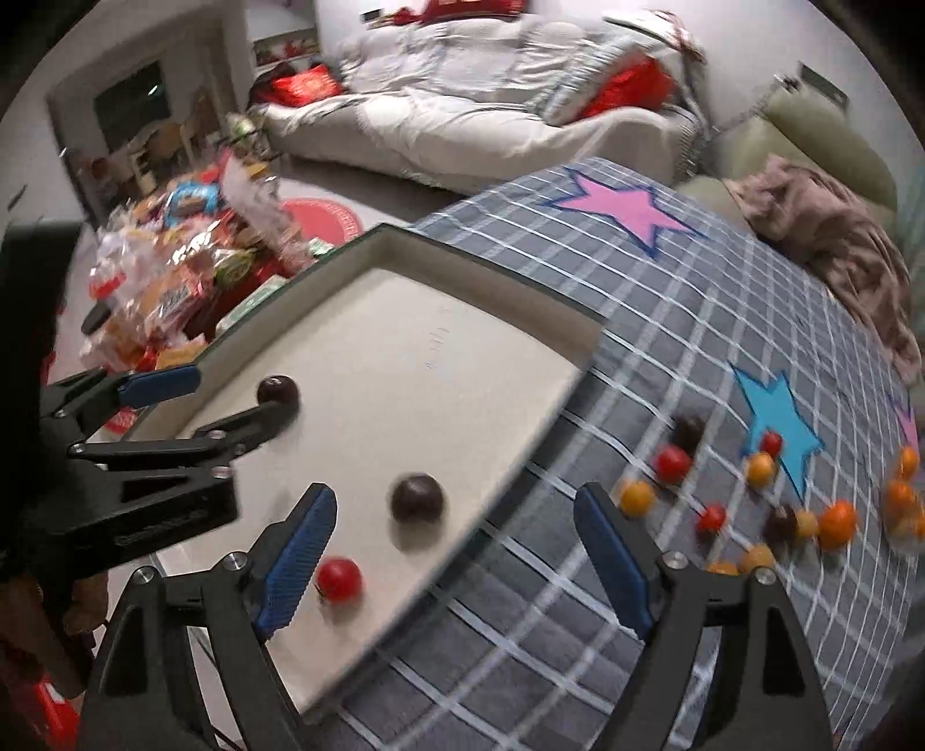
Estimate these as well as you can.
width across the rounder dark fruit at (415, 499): 0.026 meters
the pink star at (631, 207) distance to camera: 0.384 meters
